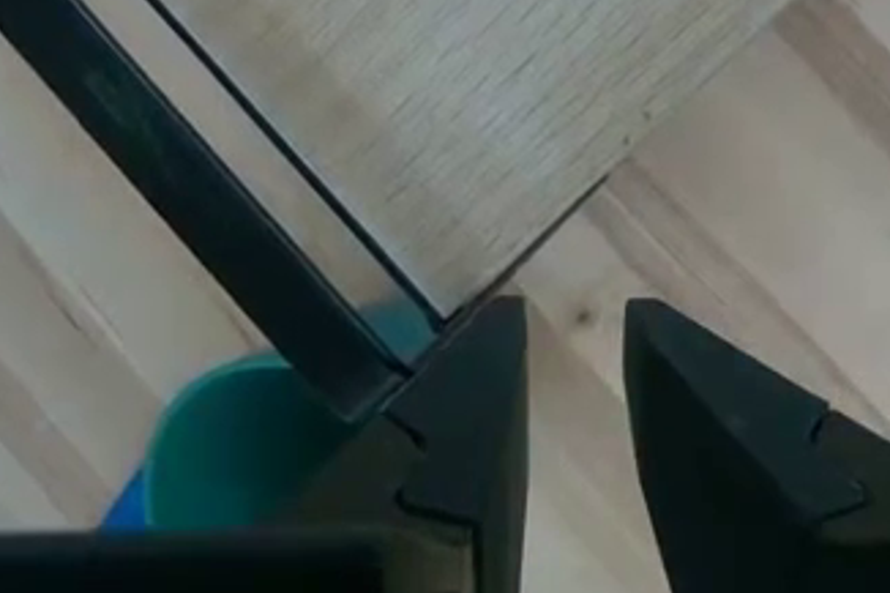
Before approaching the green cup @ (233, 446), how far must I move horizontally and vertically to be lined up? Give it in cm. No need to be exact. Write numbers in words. left: eight centimetres, down: eight centimetres
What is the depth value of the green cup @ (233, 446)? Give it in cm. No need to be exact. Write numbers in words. twenty-three centimetres
